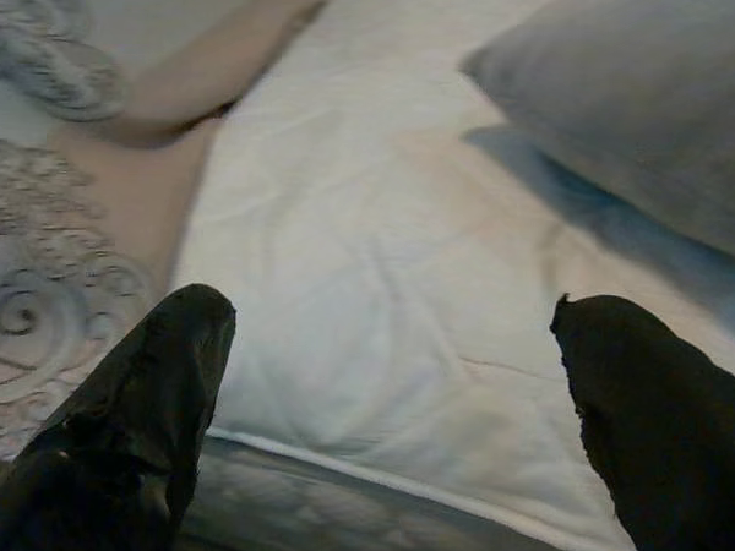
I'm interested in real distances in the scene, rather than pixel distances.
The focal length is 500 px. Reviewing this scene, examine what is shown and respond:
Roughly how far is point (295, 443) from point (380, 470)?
58 millimetres

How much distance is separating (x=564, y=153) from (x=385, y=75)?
0.914ft

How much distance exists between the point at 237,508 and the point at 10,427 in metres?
0.21

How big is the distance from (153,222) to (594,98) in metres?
0.31

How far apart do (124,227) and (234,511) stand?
0.25m

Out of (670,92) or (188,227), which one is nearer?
(670,92)

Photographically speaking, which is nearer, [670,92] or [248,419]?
[670,92]

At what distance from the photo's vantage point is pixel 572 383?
97 millimetres

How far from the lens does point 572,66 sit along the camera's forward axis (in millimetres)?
295

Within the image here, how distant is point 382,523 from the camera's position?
34.2 centimetres

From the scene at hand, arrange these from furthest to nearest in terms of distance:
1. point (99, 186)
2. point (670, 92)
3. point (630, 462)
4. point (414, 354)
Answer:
point (99, 186) > point (414, 354) > point (670, 92) > point (630, 462)

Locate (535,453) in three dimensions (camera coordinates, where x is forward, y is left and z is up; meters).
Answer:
(0.265, -0.090, -0.095)

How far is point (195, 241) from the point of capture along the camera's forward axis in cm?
39.3

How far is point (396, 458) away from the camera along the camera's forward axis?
29.2 cm

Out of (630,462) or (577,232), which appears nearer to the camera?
(630,462)

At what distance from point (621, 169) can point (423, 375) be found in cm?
16.6

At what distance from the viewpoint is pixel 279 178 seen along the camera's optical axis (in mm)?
440

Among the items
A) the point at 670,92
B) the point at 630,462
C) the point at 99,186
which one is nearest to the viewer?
the point at 630,462

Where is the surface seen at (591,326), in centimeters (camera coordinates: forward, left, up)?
(9.2, -4.1, -0.9)

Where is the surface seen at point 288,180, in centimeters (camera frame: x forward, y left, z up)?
(43.5, 7.0, 8.3)

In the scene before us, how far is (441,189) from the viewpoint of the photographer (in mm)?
382

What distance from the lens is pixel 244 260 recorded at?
0.37 metres

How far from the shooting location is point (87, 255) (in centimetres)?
31.5
